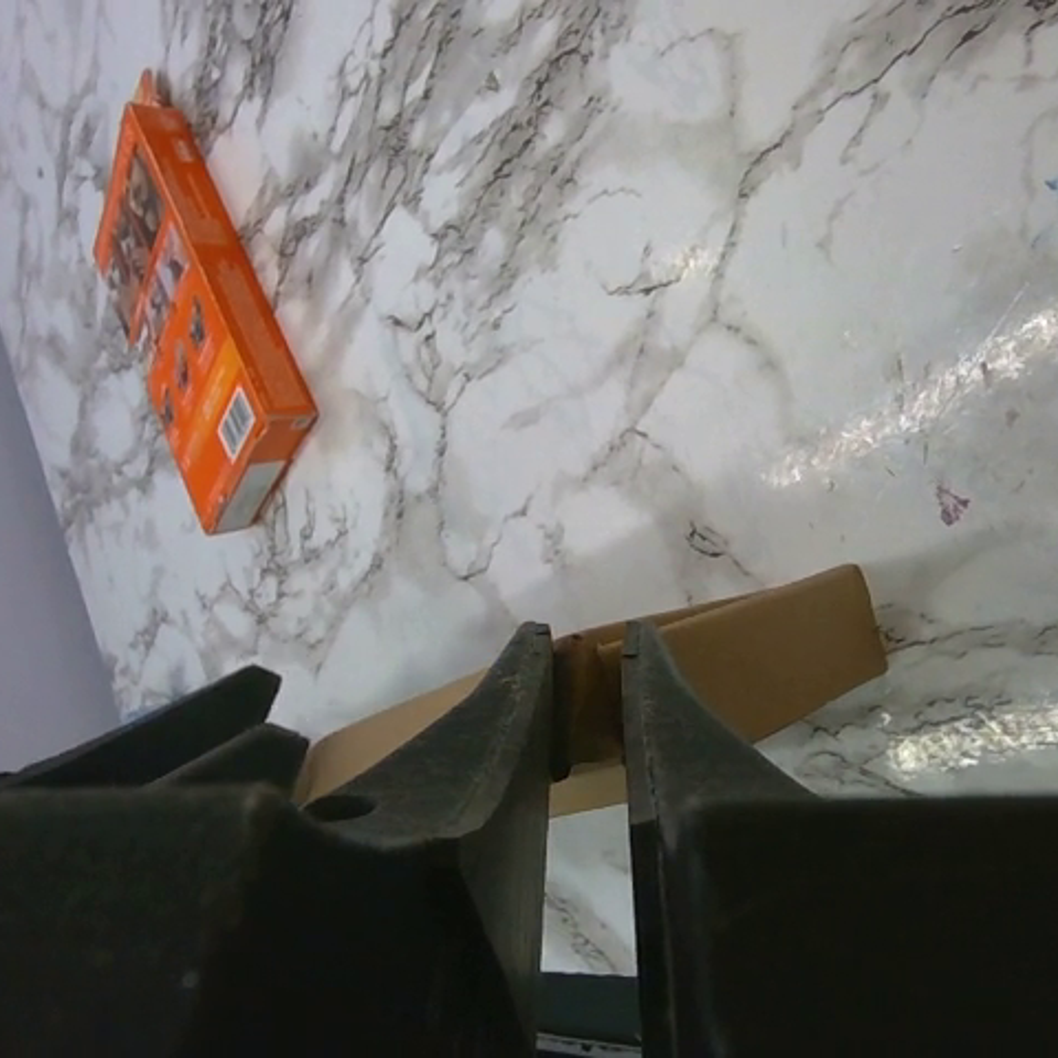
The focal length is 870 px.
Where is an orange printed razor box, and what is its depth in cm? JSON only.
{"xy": [234, 406], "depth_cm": 36.3}
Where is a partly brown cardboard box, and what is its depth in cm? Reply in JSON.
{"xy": [768, 655], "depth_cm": 17.0}
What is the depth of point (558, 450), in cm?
26.5
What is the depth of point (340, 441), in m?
0.356
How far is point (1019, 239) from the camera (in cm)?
16.5
